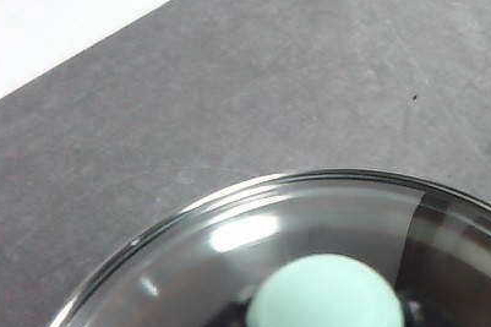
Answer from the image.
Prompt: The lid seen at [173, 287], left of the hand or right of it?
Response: left

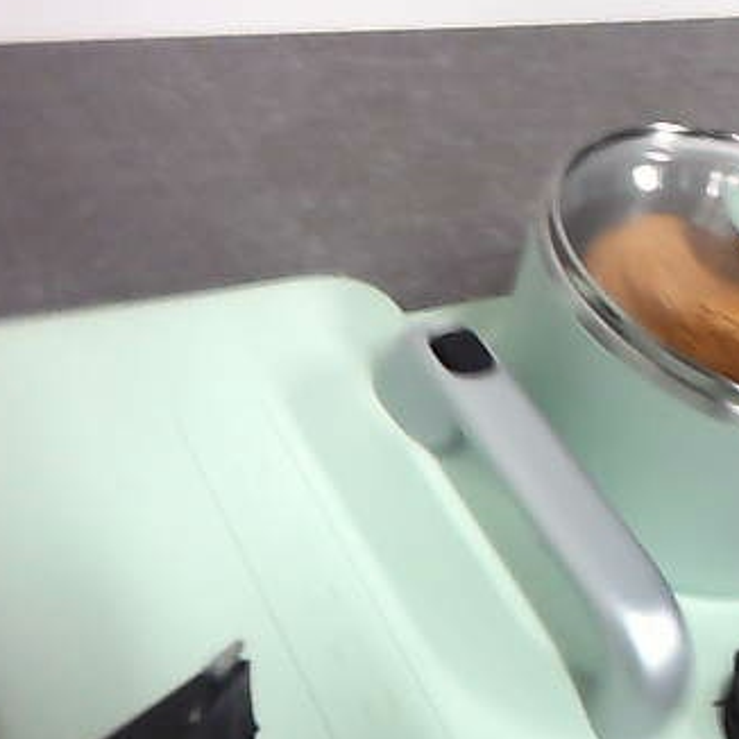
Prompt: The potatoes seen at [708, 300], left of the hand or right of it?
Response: right

